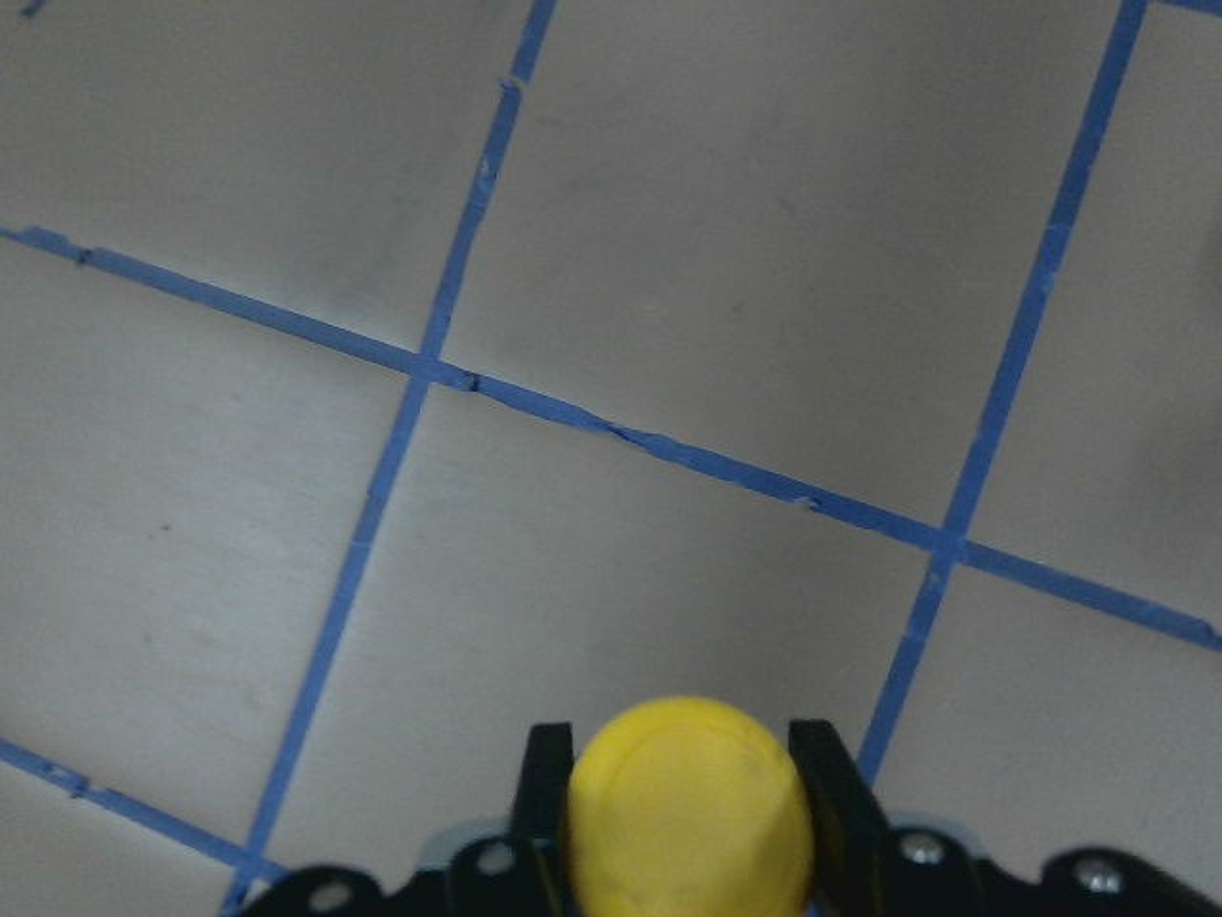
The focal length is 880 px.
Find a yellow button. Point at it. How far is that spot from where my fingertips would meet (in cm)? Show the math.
Where the fingertips would meet: at (682, 784), depth ≈ 16.0 cm
Yellow button: at (690, 816), depth ≈ 13.2 cm
Ahead = object depth - fingertip depth = 13.2 - 16.0 = -2.8 cm
Right of the fingertips ≈ -0.1 cm
Down from the fingertips ≈ -0.6 cm
Straight-line distance = sqrt(ahead^2 + right^2 + down^2) = sqrt((-2.8)^2 + (-0.1)^2 + (-0.6)^2) = 2.9 cm
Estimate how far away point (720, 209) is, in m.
0.380
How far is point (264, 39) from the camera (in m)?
0.411
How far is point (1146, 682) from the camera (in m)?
0.354
